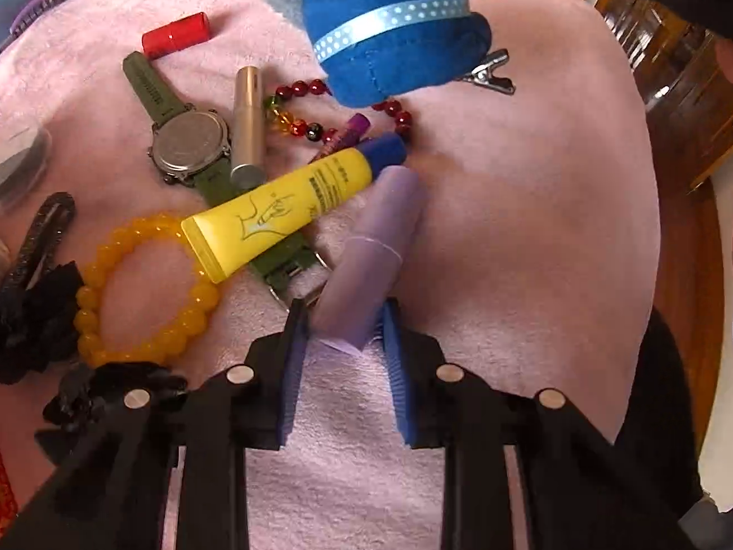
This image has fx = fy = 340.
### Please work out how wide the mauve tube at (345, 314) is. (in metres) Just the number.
0.022

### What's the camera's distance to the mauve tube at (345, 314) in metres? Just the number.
0.110

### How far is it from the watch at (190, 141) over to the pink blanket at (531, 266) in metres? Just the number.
0.183

